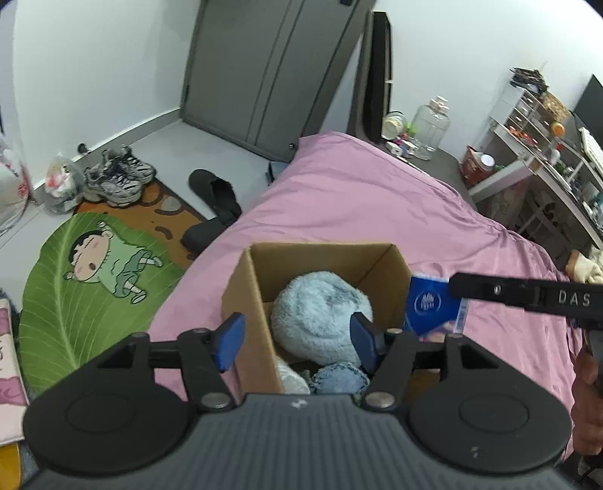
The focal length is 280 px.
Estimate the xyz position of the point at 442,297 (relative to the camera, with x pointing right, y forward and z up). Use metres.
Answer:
(0.102, 0.178, -0.033)

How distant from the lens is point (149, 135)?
3.872 feet

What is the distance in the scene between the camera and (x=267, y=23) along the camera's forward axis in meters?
0.907

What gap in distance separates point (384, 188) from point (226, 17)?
114.9cm

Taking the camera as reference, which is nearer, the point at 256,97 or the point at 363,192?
the point at 363,192

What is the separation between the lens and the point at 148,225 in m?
0.847

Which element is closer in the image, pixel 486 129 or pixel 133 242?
pixel 133 242

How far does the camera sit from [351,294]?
25.2cm

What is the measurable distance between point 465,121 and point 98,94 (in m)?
1.459

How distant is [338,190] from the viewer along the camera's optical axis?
458mm

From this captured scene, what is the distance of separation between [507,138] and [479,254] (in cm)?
50.7

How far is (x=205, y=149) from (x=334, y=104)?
0.636 meters

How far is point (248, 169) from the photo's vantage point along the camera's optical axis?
123.4cm

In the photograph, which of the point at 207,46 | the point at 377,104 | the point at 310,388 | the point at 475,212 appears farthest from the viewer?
the point at 207,46

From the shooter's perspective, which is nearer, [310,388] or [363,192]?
[310,388]

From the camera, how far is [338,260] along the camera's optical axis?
268mm

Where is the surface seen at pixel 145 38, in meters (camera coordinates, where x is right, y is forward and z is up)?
(-0.629, 0.780, 0.881)

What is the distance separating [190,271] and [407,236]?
0.338 meters

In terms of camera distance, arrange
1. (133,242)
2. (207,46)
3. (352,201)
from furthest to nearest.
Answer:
(207,46), (133,242), (352,201)

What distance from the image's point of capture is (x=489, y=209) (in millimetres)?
916

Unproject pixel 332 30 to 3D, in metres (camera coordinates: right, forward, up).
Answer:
(0.137, 0.855, 0.876)

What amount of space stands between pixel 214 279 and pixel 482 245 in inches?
21.14

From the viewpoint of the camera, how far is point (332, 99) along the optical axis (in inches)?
41.61
